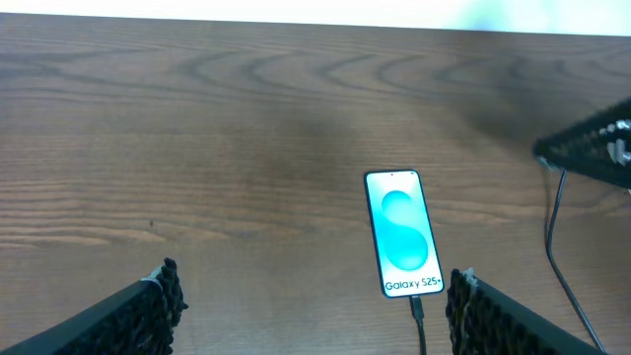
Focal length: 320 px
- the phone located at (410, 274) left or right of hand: right
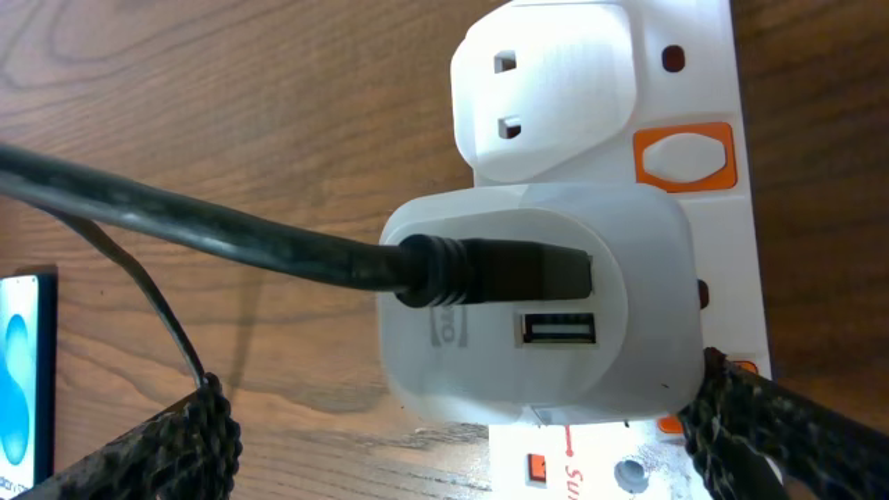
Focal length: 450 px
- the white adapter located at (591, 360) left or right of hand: right
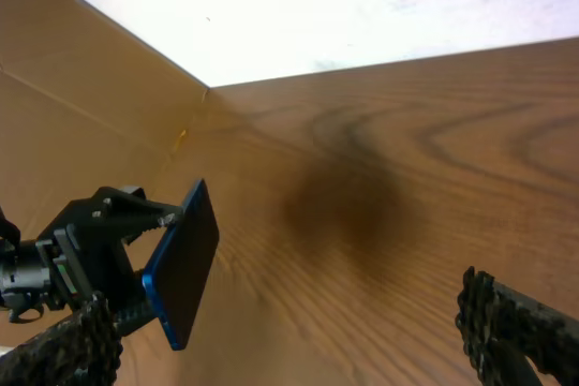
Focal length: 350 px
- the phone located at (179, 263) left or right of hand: left
